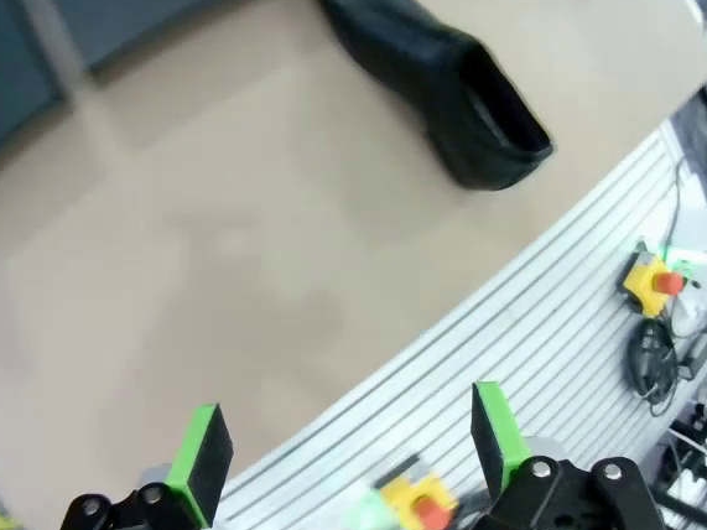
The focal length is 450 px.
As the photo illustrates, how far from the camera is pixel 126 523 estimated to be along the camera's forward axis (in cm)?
8.9

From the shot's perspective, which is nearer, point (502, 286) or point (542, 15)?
point (542, 15)

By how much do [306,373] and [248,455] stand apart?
93 millimetres

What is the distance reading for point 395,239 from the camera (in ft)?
1.30

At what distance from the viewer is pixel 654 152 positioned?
676 millimetres

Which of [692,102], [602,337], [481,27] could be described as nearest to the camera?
[481,27]

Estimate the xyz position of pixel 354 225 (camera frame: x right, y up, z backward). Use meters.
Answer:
(0.001, 0.034, -0.386)

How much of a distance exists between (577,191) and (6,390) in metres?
0.61

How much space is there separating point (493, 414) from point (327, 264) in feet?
0.90

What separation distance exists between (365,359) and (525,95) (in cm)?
32.0

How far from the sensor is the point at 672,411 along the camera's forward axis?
0.73 meters

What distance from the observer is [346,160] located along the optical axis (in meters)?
0.38

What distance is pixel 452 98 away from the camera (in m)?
0.32

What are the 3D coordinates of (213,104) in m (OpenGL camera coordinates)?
(-0.116, 0.135, -0.348)

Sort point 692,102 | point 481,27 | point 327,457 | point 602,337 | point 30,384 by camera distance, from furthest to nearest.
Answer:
point 692,102 → point 602,337 → point 327,457 → point 481,27 → point 30,384

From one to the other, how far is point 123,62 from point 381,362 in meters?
0.35

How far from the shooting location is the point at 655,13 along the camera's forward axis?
508 mm

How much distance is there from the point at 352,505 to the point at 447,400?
0.633 ft

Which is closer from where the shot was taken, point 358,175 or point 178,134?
point 178,134

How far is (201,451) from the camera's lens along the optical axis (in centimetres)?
11.8

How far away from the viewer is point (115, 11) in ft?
0.85

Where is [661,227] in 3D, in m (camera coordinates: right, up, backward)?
(0.562, 0.072, -0.682)

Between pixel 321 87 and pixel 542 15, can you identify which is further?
pixel 542 15
